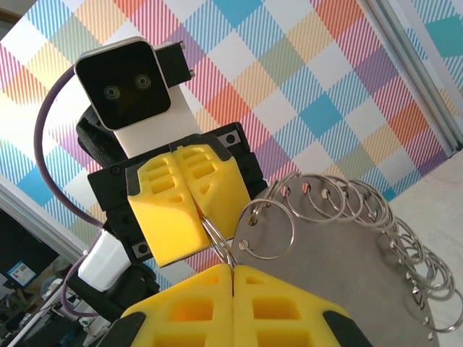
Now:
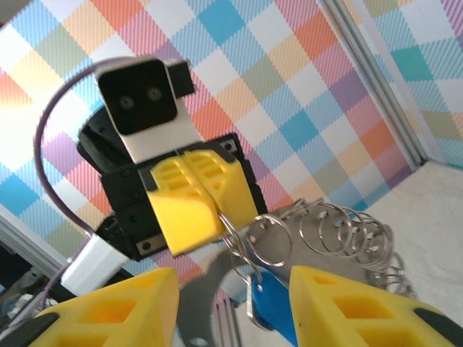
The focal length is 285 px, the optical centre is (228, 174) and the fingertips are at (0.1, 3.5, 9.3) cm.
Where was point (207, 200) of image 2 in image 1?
[189, 207]
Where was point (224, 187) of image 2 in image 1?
[212, 191]
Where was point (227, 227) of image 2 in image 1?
[212, 237]
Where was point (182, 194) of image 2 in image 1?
[164, 200]
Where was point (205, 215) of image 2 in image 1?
[187, 225]
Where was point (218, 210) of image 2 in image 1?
[203, 218]
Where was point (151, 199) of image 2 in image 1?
[132, 205]
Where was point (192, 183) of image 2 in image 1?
[177, 186]
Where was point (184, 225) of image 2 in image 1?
[167, 234]
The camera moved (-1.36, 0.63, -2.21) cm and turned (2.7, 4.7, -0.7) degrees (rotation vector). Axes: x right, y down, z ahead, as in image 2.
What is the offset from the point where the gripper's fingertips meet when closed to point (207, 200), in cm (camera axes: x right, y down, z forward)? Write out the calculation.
Match in image 1: (189, 207)
Lens distortion: small
With the camera's turn undone = (189, 207) rotated by (-2.7, -4.7, 0.7) degrees = (164, 221)
Disparity in x = 164 - 207 = -43 px
Pixels from centre = 164 - 228 = -64 px
Depth = (focal length * move right - pixels from centre * move ahead) / disparity = (285 * (-1.36) - (-64) * (-2.21)) / (-43) = (-387.6 - 141.44) / (-43) = -529.04 / (-43) = 12.3 cm
Right of the camera = (x - centre x) * depth / focal length = (207 - 228) * 12.3 / 285 = -0.9 cm
Down from the camera = (y - centre y) * depth / focal length = (200 - 174) * 12.3 / 285 = 1.1 cm
Offset = (right, down, depth) - fingertips = (-0.9, 1.1, 12.3) - (0.1, 3.5, 9.3) = (-1.0, -2.4, 3.0) cm
Would closing now pinch that exact spot? no
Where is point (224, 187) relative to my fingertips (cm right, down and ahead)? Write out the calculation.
Match in image 1: (212, 191)
Lens distortion: small
With the camera's turn undone = (212, 191) rotated by (-2.7, -4.7, 0.7) degrees = (188, 204)
Disparity in x = 188 - 224 = -36 px
Pixels from centre = 188 - 228 = -40 px
Depth = (focal length * move right - pixels from centre * move ahead) / disparity = (285 * (-1.36) - (-40) * (-2.21)) / (-36) = (-387.6 - 88.4) / (-36) = -476 / (-36) = 13.2 cm
Right of the camera = (x - centre x) * depth / focal length = (224 - 228) * 13.2 / 285 = -0.2 cm
Down from the camera = (y - centre y) * depth / focal length = (187 - 174) * 13.2 / 285 = 0.6 cm
Offset = (right, down, depth) - fingertips = (-0.2, 0.6, 13.2) - (0.1, 3.5, 9.3) = (-0.3, -2.9, 3.9) cm
Would closing now pinch that exact spot? no
